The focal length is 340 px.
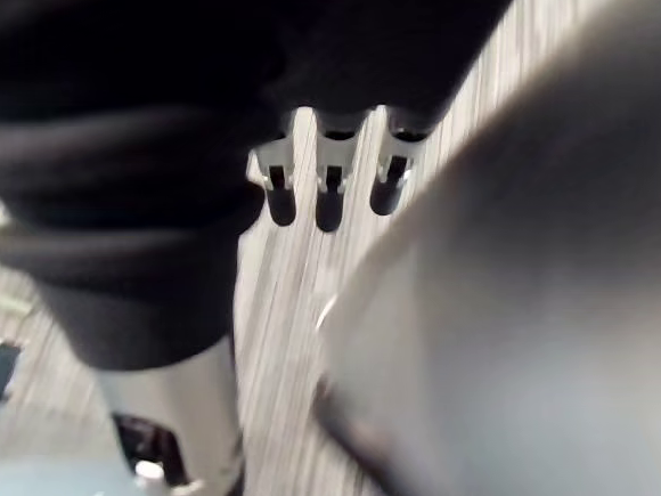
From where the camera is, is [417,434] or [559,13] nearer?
[417,434]

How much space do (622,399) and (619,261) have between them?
5.8 centimetres

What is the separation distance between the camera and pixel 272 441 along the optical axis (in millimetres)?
496

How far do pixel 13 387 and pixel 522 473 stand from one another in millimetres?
1046

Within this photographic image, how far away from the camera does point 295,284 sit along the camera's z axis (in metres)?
0.592

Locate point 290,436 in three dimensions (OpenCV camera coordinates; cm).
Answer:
(-5.9, 27.4, 49.0)

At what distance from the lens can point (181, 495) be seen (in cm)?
7.7

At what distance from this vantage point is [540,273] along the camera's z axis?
0.161 m

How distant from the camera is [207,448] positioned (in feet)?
0.244

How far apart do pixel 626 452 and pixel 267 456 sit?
47.8 cm

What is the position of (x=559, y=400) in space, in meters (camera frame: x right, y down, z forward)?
(0.095, 0.063, 0.139)

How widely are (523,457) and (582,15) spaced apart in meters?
0.721

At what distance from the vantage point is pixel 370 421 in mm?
151

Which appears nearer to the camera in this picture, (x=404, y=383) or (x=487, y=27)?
(x=487, y=27)

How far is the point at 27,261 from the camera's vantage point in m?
0.043

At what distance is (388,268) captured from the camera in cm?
22.7

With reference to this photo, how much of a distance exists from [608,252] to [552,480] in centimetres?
10.0

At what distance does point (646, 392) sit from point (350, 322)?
0.138 metres

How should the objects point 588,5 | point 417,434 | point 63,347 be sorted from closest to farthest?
point 417,434
point 588,5
point 63,347

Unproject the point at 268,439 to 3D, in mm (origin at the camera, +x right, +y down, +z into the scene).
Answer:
(-93, 285, 500)

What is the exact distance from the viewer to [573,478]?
0.427 feet

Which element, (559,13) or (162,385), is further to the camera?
(559,13)

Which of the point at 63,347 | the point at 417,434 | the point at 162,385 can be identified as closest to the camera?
the point at 162,385
